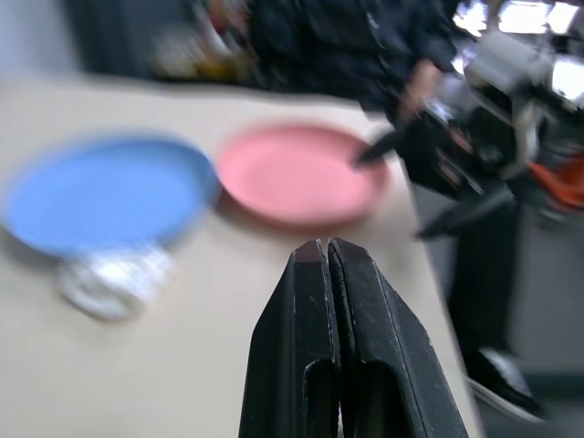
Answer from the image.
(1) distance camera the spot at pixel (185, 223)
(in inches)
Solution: That's 13.1 inches.
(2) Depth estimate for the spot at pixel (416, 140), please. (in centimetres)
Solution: Around 30.7 centimetres.
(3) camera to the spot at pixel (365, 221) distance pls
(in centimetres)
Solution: Maybe 36.4 centimetres.
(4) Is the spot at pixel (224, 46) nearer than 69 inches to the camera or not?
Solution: yes
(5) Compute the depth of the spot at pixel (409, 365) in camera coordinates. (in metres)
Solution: Somewhere near 0.059 metres.
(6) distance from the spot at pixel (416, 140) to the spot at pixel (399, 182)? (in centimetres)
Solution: Best guess: 11.6 centimetres.
